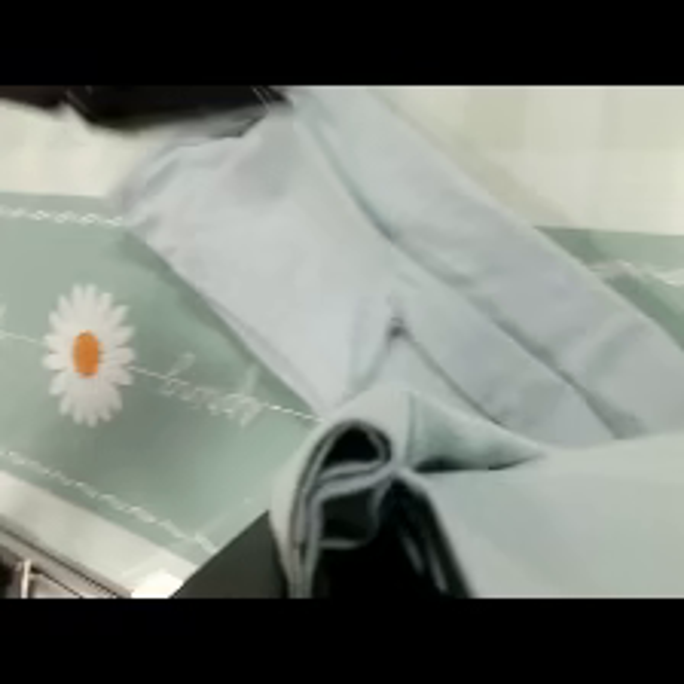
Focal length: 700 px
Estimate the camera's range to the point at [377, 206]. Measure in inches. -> Somewhere near 17.1 inches.
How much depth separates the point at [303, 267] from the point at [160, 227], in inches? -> 3.3 inches farther.
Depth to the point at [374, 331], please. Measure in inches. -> It's roughly 16.9 inches from the lens.
